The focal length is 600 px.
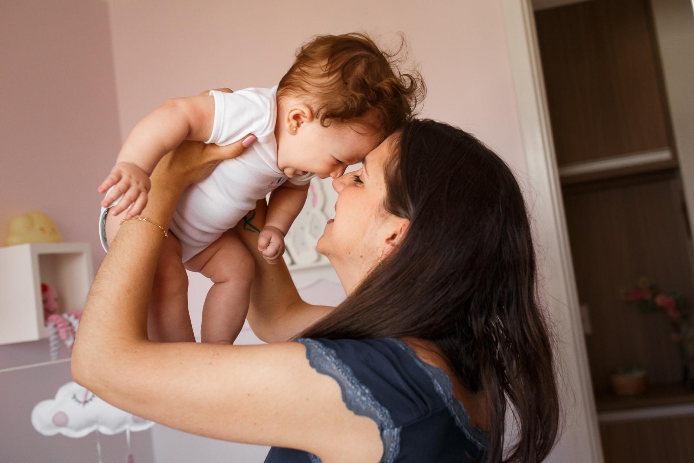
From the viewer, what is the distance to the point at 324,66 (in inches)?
44.2

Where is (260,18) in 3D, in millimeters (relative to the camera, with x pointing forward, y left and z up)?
(2619, 380, 936)

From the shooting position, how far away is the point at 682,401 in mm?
2574

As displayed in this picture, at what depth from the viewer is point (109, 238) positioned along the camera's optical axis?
1.02 m

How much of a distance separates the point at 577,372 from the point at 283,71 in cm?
167

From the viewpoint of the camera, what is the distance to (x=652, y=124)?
281 cm

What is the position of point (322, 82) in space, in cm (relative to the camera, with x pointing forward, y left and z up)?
(111, 4, 28)

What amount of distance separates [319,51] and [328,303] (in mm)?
1467

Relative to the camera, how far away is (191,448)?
2.62 metres

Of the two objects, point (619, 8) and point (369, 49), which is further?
point (619, 8)

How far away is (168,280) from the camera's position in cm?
103

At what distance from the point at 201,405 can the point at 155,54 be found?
7.93ft

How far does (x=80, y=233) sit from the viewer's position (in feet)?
8.32

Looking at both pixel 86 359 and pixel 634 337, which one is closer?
pixel 86 359

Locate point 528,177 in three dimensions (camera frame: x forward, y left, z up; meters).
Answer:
(2.19, -0.66, 0.20)

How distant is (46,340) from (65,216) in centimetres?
51

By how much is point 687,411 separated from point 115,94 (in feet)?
9.66

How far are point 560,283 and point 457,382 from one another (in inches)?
55.8

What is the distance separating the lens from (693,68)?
2672 millimetres

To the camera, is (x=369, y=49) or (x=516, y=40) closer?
(x=369, y=49)

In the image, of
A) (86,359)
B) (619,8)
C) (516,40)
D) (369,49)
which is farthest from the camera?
(619,8)

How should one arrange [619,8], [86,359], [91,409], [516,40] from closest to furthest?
1. [86,359]
2. [91,409]
3. [516,40]
4. [619,8]

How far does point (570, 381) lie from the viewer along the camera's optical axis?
2096 millimetres
